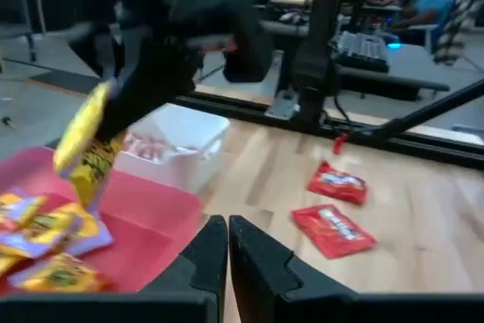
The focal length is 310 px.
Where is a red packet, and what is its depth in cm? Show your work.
Pixel: (340, 238)
Endpoints: (302, 209), (355, 251)
Span in the image = sqrt((355 - 302)^2 + (251 - 209)^2) = 68 px
Actual span: about 8.3 cm
Distance = focal length * actual span / span in the image = 310 * 8.3 / 68 = 37.8 cm
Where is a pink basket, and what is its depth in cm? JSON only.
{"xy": [151, 213], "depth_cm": 37.0}
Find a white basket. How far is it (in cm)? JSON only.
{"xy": [193, 129], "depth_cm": 51.0}
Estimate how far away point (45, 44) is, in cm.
487.7
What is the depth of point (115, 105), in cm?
21.3
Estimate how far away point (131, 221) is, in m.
0.387
